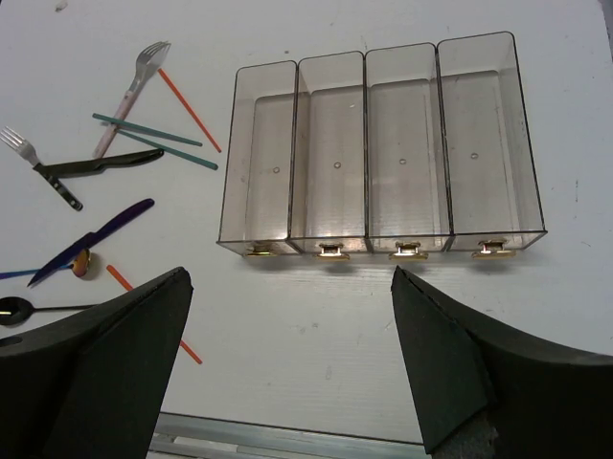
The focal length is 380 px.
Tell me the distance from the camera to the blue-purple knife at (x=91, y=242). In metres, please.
approximately 0.513 m
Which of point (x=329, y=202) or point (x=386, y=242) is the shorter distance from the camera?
point (x=386, y=242)
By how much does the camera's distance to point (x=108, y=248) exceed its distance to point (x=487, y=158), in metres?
approximately 0.092 m
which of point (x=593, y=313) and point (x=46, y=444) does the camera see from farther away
point (x=593, y=313)
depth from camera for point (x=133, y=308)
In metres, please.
approximately 0.100 m
